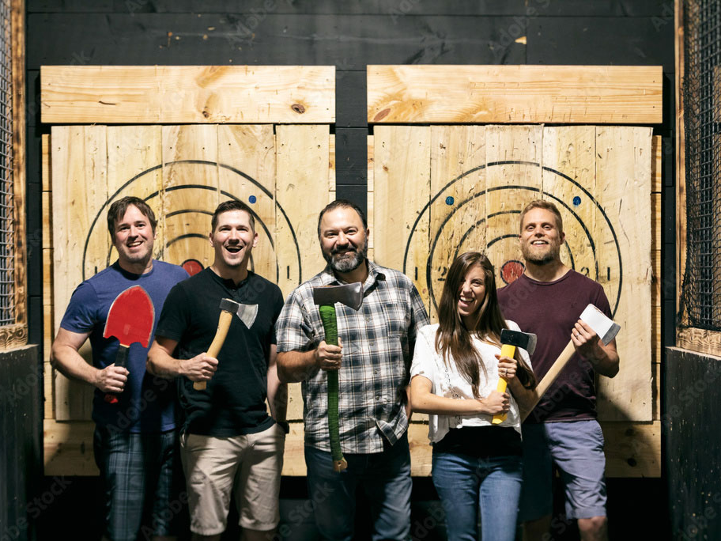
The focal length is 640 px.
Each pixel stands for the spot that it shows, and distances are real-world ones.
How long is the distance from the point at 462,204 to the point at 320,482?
73.4 inches

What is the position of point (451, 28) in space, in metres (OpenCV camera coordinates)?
(0.55, -1.48, 3.94)

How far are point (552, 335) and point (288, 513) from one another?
6.33 feet

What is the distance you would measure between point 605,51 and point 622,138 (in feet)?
1.88

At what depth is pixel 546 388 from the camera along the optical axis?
9.33ft

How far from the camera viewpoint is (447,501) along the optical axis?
2.62 meters

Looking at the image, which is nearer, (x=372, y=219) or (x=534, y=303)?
(x=534, y=303)

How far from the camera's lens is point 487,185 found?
385 cm

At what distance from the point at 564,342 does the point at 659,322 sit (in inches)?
43.9

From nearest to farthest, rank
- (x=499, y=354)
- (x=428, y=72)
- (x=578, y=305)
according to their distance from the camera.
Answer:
1. (x=499, y=354)
2. (x=578, y=305)
3. (x=428, y=72)

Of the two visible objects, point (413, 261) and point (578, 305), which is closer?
point (578, 305)

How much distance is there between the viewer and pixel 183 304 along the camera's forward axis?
2.91 meters

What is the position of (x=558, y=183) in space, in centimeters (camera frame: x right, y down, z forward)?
(118, -52, 385)

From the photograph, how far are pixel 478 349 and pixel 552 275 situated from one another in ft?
2.74

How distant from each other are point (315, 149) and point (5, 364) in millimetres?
2069

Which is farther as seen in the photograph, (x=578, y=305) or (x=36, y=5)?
(x=36, y=5)

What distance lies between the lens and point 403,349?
2874mm

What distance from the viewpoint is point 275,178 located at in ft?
12.6

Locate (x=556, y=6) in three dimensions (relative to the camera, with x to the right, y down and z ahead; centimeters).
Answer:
(121, -162, 397)

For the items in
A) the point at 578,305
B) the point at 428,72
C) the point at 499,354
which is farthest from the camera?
the point at 428,72

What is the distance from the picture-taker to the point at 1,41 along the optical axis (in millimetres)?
3649

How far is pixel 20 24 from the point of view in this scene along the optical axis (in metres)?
3.76

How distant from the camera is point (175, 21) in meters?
3.90
